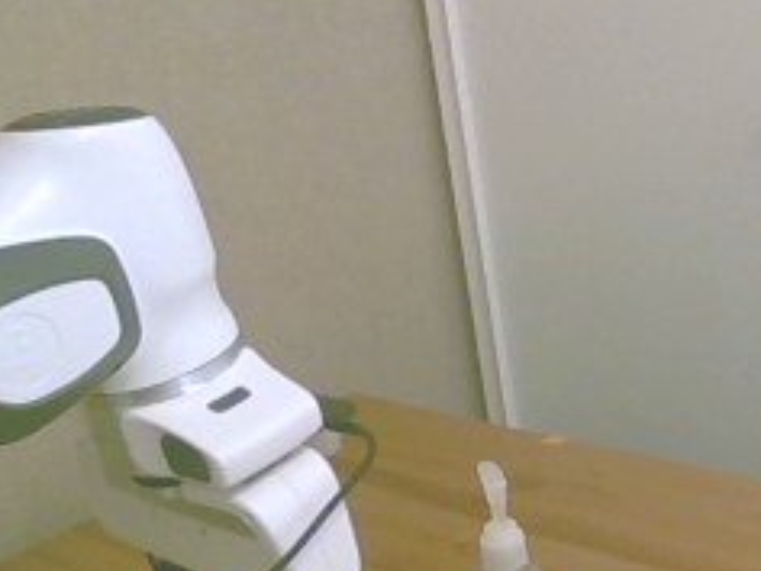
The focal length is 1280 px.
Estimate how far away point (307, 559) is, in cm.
61.4
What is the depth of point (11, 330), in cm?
53.6
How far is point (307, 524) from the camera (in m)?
0.615
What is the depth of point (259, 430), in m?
0.606
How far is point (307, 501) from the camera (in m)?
0.616
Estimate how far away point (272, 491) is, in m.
0.607
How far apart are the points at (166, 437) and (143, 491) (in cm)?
10.1
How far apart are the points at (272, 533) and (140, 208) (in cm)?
16.5
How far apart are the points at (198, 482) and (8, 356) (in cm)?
12.3
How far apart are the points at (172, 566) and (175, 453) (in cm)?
13.9
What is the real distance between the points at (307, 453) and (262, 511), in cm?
3.9
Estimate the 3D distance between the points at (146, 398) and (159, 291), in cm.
5.4
